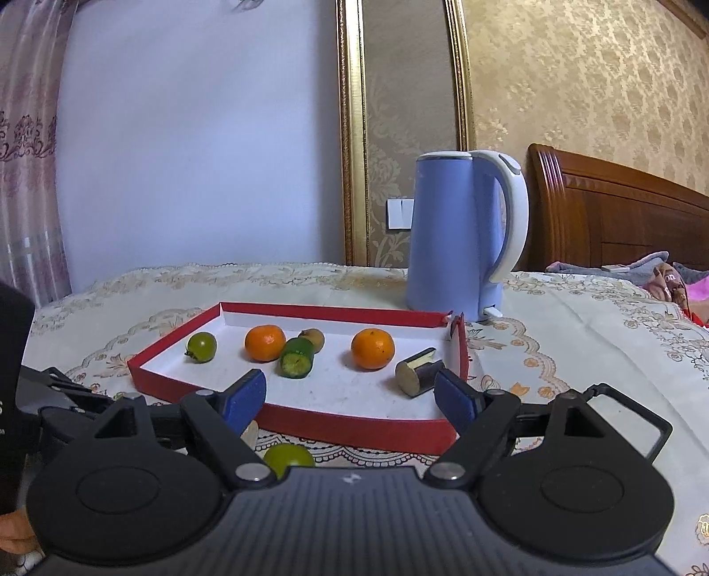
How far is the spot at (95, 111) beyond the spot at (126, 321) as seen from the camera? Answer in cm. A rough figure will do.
41 centimeters
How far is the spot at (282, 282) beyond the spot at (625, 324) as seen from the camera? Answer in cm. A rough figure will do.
26 centimeters
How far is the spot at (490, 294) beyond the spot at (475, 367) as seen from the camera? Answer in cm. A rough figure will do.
11 centimeters
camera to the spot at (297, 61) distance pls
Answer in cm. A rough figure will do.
90 centimeters
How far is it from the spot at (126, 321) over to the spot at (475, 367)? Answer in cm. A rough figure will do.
54 centimeters
